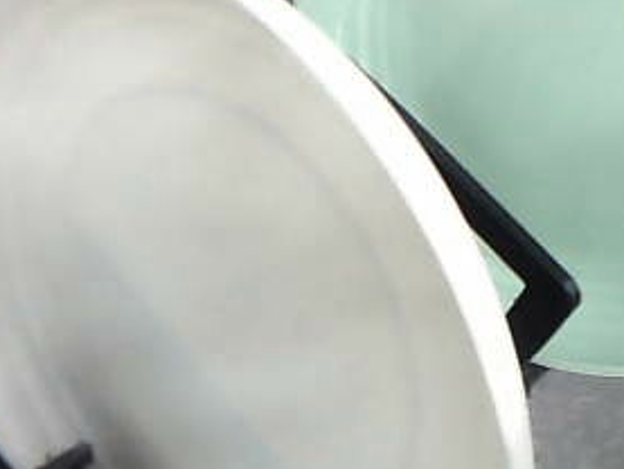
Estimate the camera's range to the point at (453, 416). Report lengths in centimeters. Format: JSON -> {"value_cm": 21.0}
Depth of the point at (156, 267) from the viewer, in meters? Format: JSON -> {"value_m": 0.272}
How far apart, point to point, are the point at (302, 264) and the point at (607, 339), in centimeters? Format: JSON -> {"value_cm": 13.2}
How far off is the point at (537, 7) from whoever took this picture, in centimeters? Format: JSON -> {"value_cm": 32.9}
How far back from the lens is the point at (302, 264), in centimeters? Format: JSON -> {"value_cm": 23.6}
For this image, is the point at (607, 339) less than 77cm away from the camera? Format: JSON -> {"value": true}
